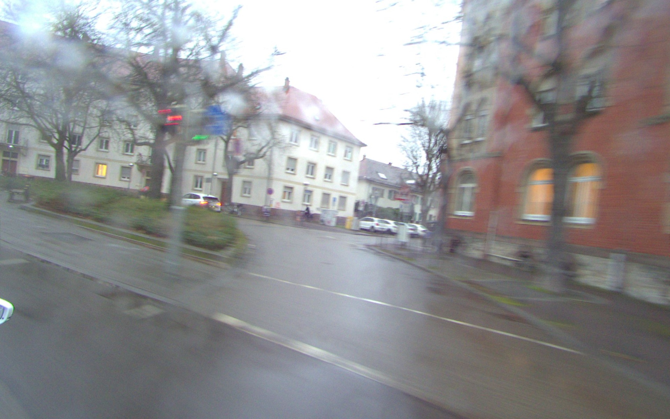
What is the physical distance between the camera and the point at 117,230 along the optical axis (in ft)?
32.8

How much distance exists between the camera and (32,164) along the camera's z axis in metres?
39.7

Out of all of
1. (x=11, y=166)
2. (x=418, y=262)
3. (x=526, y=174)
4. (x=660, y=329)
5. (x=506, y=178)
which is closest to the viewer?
(x=660, y=329)

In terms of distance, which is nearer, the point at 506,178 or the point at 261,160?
the point at 506,178

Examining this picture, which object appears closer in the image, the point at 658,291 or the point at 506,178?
the point at 658,291

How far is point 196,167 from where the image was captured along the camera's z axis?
40019 millimetres

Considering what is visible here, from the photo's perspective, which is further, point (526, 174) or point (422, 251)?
point (422, 251)

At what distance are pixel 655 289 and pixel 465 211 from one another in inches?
394

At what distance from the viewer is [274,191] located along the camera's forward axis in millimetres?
36228

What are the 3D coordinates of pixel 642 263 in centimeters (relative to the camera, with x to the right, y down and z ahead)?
(904, 127, 1016)

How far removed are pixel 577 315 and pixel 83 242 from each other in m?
11.7

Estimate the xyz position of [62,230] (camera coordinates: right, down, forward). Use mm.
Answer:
(-7805, 335, 9814)

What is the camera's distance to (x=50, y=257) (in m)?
6.97

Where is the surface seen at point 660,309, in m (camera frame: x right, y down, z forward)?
(8.29, 2.24, 8.82)

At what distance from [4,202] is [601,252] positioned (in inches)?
911

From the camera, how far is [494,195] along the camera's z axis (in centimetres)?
1721

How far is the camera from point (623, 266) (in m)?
10.7

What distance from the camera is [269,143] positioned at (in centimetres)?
3666

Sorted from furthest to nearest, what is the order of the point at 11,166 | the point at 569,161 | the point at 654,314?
1. the point at 11,166
2. the point at 569,161
3. the point at 654,314

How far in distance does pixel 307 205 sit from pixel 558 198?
31153 mm

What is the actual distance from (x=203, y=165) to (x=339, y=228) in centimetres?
1767

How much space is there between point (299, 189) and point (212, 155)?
10817mm

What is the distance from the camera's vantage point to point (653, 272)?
9.79 metres
